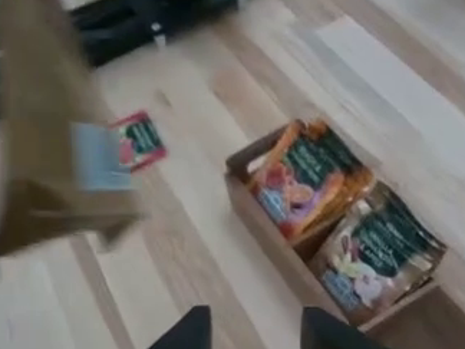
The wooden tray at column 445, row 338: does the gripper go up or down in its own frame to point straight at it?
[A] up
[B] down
[B]
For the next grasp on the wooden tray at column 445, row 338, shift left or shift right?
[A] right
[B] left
[A]
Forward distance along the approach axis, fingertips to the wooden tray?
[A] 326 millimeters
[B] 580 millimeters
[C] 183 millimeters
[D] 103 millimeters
[C]
